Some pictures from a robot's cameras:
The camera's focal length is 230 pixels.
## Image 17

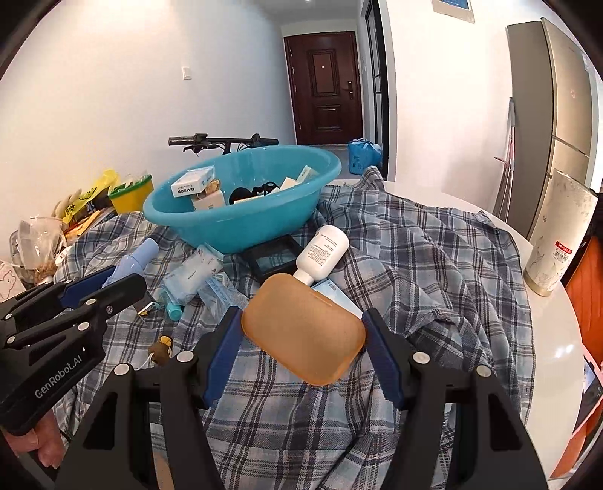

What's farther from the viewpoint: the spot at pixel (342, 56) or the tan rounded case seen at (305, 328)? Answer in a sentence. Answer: That would be the spot at pixel (342, 56).
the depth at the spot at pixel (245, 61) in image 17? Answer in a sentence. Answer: The camera is 167 centimetres from the spot at pixel (245, 61) in image 17.
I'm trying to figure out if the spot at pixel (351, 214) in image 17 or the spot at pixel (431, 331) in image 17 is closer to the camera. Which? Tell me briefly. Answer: the spot at pixel (431, 331) in image 17
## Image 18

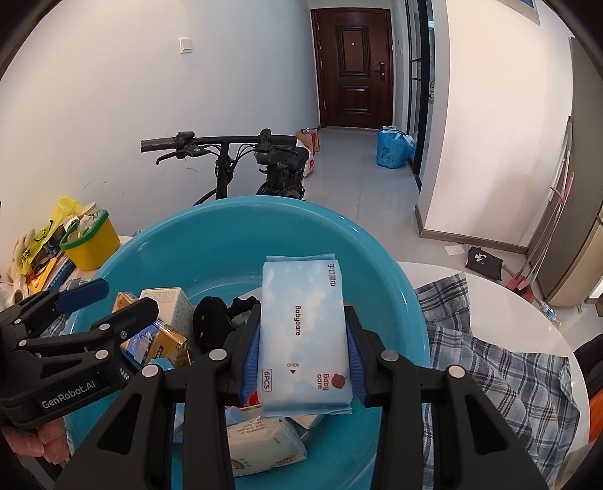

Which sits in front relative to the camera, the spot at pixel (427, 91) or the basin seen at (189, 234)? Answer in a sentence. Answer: That's the basin seen at (189, 234).
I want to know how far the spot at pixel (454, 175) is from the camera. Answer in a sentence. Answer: I'd estimate 107 centimetres.
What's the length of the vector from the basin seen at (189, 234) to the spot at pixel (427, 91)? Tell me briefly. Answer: approx 223 centimetres
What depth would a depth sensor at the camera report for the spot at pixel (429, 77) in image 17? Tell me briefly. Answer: Approximately 97 centimetres.
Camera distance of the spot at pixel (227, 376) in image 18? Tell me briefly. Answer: 7 centimetres.
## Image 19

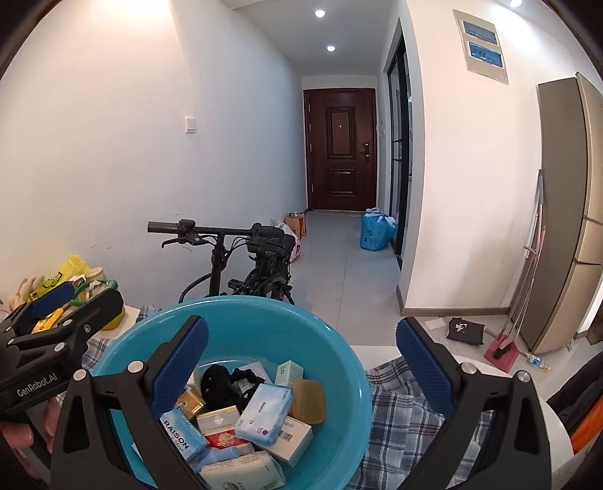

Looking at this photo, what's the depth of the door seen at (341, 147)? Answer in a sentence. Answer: It's 356 centimetres away.
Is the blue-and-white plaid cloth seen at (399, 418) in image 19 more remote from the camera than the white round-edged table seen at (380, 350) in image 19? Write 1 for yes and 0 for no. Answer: 0
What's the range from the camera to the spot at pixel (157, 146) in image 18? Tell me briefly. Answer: About 48 centimetres from the camera.
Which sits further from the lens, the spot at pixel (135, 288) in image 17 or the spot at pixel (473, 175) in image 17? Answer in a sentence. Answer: The spot at pixel (473, 175) in image 17 is the farther one.
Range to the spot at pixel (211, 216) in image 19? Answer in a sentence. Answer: I'd estimate 138 centimetres.
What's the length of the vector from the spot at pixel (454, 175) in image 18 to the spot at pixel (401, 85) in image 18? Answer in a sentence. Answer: That's roughly 211 centimetres.
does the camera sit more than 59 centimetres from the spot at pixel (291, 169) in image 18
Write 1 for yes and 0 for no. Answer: 1
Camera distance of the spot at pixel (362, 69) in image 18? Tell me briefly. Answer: Looks like 264 centimetres.
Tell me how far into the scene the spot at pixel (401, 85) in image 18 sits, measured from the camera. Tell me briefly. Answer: Estimated at 222 centimetres.
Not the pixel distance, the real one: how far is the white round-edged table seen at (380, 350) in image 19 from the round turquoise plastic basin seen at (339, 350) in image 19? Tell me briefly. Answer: Best guess: 15 centimetres.
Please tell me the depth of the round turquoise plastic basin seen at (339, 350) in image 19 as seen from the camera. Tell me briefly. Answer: 25 centimetres or so.
